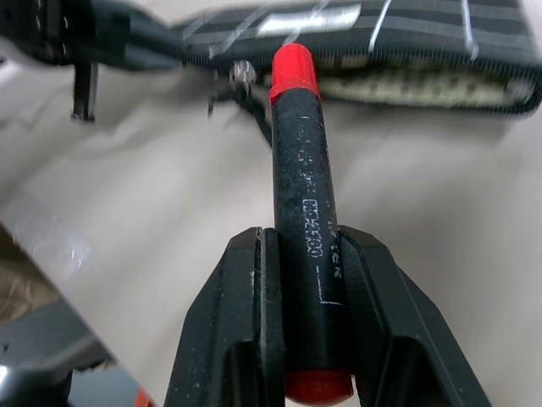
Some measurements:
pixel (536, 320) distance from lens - 13.0 cm
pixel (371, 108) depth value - 19.8 cm
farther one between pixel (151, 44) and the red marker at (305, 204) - Pixel (151, 44)
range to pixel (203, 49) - 18.5 cm
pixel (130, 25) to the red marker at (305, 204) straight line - 16.7 cm
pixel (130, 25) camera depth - 18.7 cm
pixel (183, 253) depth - 19.1 cm
